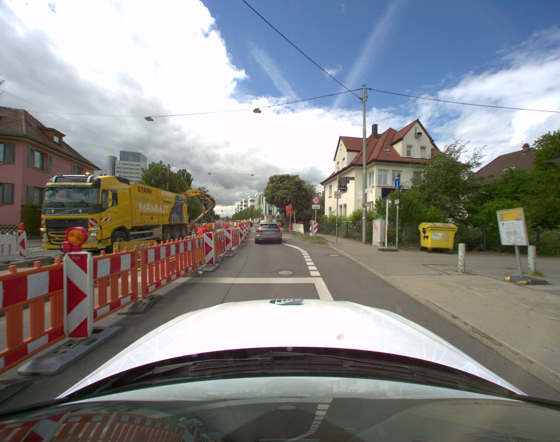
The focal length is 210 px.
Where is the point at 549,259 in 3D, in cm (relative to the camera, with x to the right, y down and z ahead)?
(1185, 175, 934)

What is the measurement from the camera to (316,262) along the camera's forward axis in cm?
770

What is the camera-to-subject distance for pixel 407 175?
69.8ft

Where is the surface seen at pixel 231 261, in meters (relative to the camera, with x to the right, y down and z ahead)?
(-1.96, 1.54, 7.78)

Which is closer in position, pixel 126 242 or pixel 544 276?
pixel 544 276

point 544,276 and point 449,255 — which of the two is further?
point 449,255

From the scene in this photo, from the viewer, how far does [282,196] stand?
23679 millimetres

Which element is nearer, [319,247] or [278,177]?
[319,247]

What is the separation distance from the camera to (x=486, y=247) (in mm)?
11975

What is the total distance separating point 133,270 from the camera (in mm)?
3681

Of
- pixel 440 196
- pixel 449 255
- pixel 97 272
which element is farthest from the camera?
pixel 440 196

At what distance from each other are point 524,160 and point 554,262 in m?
28.8

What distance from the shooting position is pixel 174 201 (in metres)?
15.8

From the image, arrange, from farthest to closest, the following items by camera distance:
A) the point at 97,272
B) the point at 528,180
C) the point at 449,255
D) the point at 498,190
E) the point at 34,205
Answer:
the point at 498,190 > the point at 528,180 > the point at 34,205 > the point at 449,255 > the point at 97,272

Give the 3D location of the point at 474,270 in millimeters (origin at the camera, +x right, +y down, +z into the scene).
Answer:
(5395, 1425, 5939)

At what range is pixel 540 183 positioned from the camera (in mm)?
16463

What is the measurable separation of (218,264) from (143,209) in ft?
27.1

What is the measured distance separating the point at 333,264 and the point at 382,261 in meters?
1.83

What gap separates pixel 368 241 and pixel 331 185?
1754 centimetres

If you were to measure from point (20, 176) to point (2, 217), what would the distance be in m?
3.10

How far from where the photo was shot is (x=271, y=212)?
245 ft

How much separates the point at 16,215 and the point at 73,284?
2087cm

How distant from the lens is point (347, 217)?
24.0m
